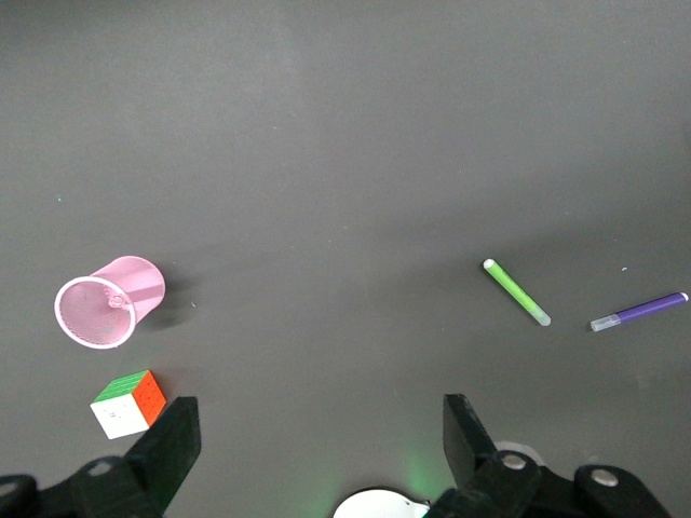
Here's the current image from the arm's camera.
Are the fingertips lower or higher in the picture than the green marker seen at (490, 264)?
lower

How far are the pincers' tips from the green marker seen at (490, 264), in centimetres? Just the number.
43.7

